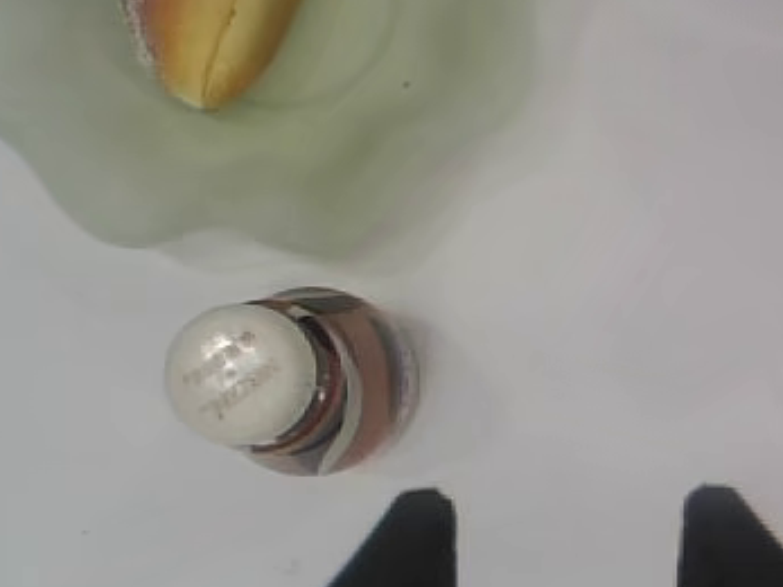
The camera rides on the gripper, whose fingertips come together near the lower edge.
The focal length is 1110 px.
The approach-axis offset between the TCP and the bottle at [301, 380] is 5.0 inches.
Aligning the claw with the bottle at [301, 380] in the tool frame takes 2.3 inches left and 1.6 inches down.
